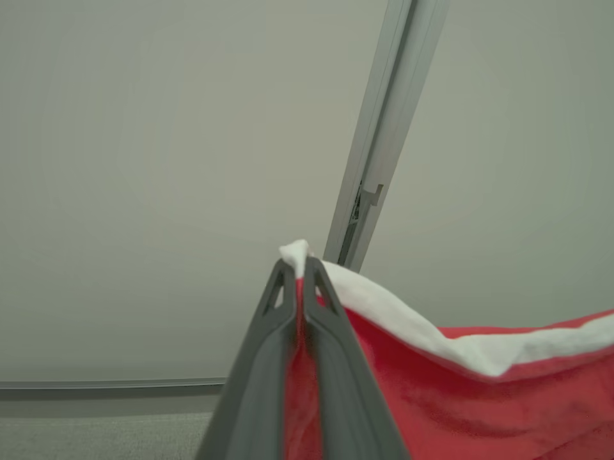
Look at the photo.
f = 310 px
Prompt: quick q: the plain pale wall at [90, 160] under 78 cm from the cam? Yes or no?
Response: yes

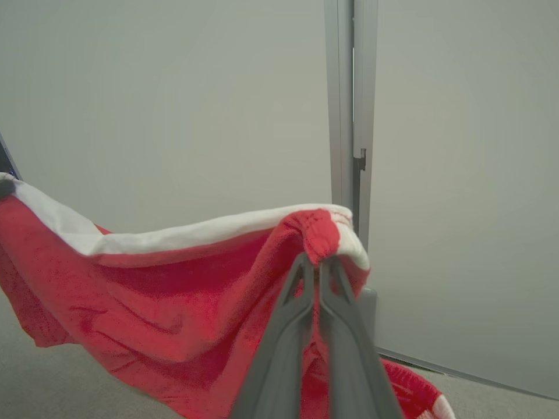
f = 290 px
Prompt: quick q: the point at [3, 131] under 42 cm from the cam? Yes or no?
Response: no

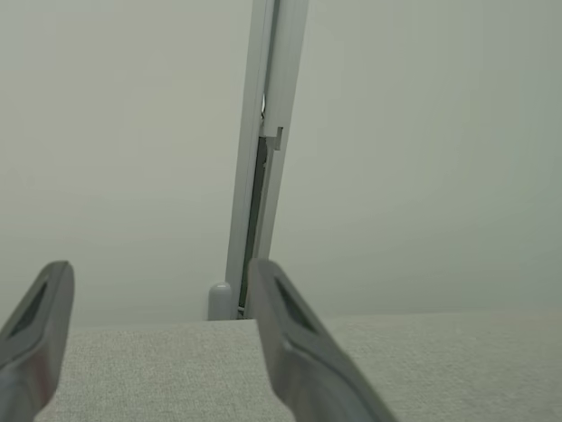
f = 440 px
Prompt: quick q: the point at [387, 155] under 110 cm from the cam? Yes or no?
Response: yes

